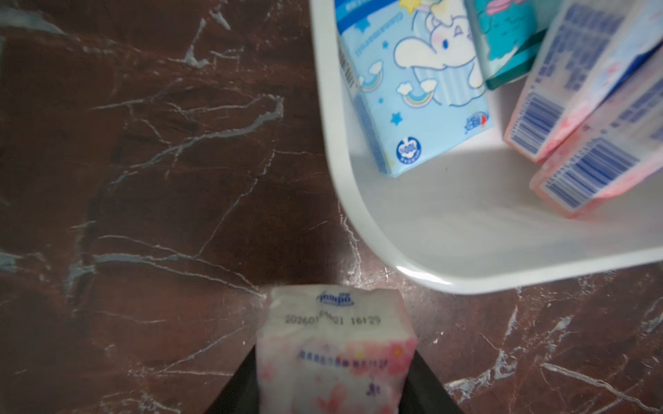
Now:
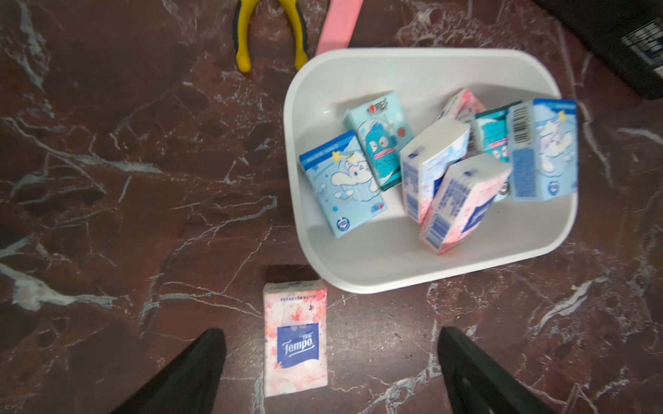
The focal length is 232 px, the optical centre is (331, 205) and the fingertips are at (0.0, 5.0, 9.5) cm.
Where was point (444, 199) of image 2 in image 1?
[640, 104]
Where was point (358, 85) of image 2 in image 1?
out of view
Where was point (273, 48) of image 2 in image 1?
out of view
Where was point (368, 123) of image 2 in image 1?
out of view
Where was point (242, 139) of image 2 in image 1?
out of view
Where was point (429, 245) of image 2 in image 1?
[552, 199]
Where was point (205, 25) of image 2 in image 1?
out of view
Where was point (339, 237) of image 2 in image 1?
[398, 175]
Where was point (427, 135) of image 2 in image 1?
out of view
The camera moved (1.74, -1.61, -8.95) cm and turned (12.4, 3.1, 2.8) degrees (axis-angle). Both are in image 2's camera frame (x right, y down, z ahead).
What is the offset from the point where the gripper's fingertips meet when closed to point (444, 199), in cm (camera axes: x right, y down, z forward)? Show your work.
Same point in image 1: (640, 104)
Lens distortion: small
Without the rotation = (640, 104) rotated by (-12.4, -3.1, -2.8) degrees = (585, 151)
Disparity in x = 585 − 444 = 141 px
Pixels from centre = 585 − 331 = 254 px
Depth = (focal length × move right − pixels from centre × move ahead) ÷ disparity = (232 × 1.74 − 254 × (-8.95)) ÷ 141 = (403.68 − (-2273.3)) ÷ 141 = 2676.98 ÷ 141 = 19.0 cm
Right of the camera = (x − centre x) × depth ÷ focal length = (444 − 331) × 19.0 ÷ 232 = 9.3 cm
Down from the camera = (y − centre y) × depth ÷ focal length = (199 − 205) × 19.0 ÷ 232 = -0.5 cm
Offset = (right, down, depth) − fingertips = (9.3, -0.5, 19.0) − (0.0, 5.0, 9.5) = (9.3, -5.5, 9.5) cm
If I closed now, would that point be between the fingertips? no
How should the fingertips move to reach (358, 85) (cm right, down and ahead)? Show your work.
Same point in image 1: out of view, so can't triangulate
Depth ≈ 20.5 cm
Right of the camera ≈ 2.5 cm
Down from the camera ≈ -10.0 cm
Offset = (right, down, depth) − fingertips = (2.5, -10.0, 20.5) − (0.0, 5.0, 9.5) = (2.5, -15.0, 11.0) cm
If I closed now, would that point be between the fingertips? no
